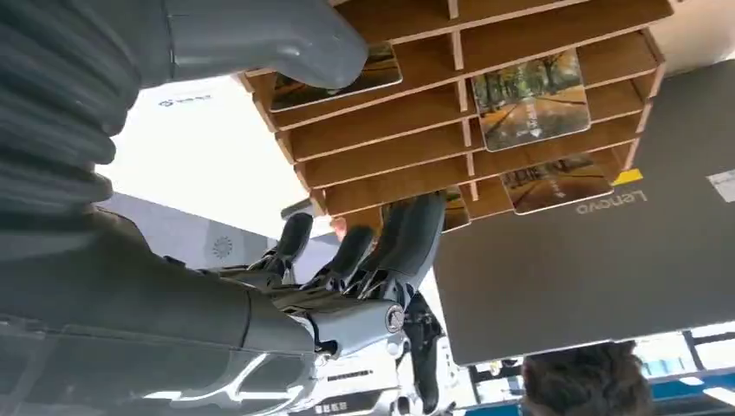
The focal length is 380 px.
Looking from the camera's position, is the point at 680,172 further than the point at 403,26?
Yes

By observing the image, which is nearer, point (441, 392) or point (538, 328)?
point (538, 328)

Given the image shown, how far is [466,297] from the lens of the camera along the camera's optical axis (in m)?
0.349

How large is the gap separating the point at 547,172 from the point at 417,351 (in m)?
1.907

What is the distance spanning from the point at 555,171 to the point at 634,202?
17.7 cm

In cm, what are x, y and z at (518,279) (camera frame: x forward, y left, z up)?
(34.2, -13.8, -6.3)

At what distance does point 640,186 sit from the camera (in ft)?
1.152

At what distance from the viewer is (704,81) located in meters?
0.386

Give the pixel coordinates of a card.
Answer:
(378, 76)

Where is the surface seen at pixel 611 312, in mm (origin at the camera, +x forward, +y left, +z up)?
(307, -201, -84)

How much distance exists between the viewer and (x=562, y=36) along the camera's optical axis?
180mm

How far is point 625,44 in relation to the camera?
7.85 inches

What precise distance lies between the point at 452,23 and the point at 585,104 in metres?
0.083

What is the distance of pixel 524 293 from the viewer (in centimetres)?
33.5

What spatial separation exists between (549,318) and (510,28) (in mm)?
241

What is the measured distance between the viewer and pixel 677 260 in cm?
31.0

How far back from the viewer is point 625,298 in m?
0.308
